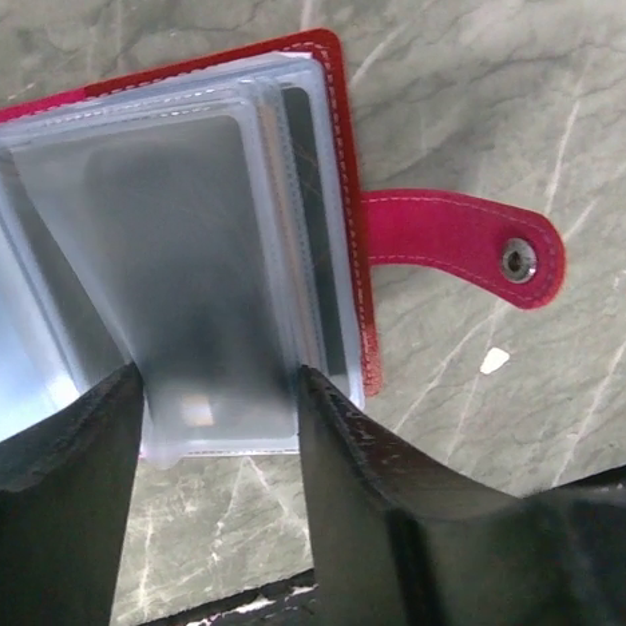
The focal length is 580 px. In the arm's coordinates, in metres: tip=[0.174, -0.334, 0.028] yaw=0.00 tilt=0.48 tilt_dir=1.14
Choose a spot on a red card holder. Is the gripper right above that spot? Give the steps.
Red card holder: at (439, 230)
Spot straight below the gripper: (219, 376)
Offset right in the picture: about 0.056 m
Offset up in the picture: about 0.036 m
Picture right, in the arm's axes = (cos(yaw), sin(yaw)) = (cos(0.00), sin(0.00)) = (1.000, 0.000)
Picture up, in the arm's axes = (-sin(yaw), cos(yaw)) = (0.000, 1.000)
Move = offset right * picture right + offset up * picture up = 0.056 * (1.000, 0.000) + 0.036 * (0.000, 1.000) = (0.056, 0.036) m
Target = tip + move = (0.174, -0.334) + (0.056, 0.036) = (0.230, -0.298) m
Length of the move = sqrt(0.056^2 + 0.036^2) = 0.067 m
Lined up (within 0.02 m)? 0.067 >= 0.02, so no
